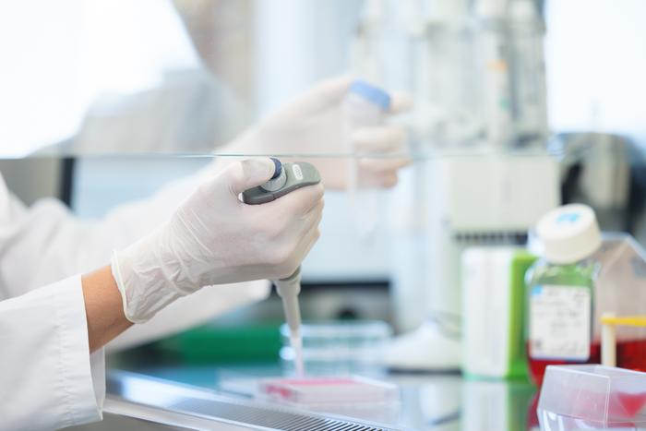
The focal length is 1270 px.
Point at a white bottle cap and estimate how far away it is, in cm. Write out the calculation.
Position in the image: (568, 233)
Edge pixels: (544, 247), (596, 219)
Size in the image = sqrt((596 - 544)^2 + (247 - 219)^2) = 59 px
Actual size ≈ 5.1 cm
Depth = focal length * actual size / size in the image = 1270 * 5.1 / 59 = 109.8 cm
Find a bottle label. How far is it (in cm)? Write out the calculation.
Position in the image: (560, 322)
Edge pixels: (560, 286), (560, 359)
Size in the image = 359 - 286 = 73 px
Actual size ≈ 6.2 cm
Depth = focal length * actual size / size in the image = 1270 * 6.2 / 73 = 107.9 cm
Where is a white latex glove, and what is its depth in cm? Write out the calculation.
Position in the image: (219, 241)
Edge pixels: (119, 287), (322, 193)
Size in the image = sqrt((322 - 119)^2 + (287 - 193)^2) = 224 px
Actual size ≈ 16.1 cm
Depth = focal length * actual size / size in the image = 1270 * 16.1 / 224 = 91.3 cm
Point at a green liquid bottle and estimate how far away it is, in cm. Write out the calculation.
Position in the image: (562, 291)
Edge pixels: (540, 383), (573, 204)
Size in the image = sqrt((573 - 540)^2 + (383 - 204)^2) = 182 px
Actual size ≈ 15.4 cm
Depth = focal length * actual size / size in the image = 1270 * 15.4 / 182 = 107.5 cm
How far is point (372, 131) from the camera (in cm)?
113.2
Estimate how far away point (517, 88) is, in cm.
132.6
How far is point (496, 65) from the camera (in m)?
1.332
